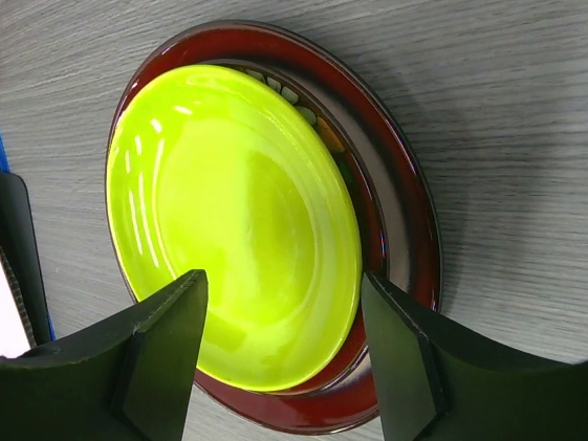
Point (481,300) is at a depth of 16 cm.
The range from the camera to point (509,266) is 15 cm.
The z-distance from the camera to point (565,64) is 13 cm.
The green plate at (231,222) is at a depth of 19 cm.
